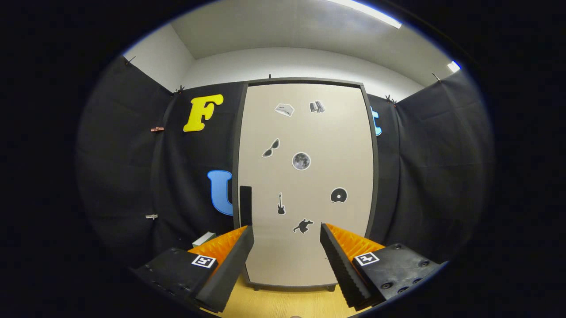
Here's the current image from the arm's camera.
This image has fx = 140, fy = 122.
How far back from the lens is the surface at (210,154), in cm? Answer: 87.7 centimetres
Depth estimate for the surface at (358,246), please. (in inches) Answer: 3.5 inches
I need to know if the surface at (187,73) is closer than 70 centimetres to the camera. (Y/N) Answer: N
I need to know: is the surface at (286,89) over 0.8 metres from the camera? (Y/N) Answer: N
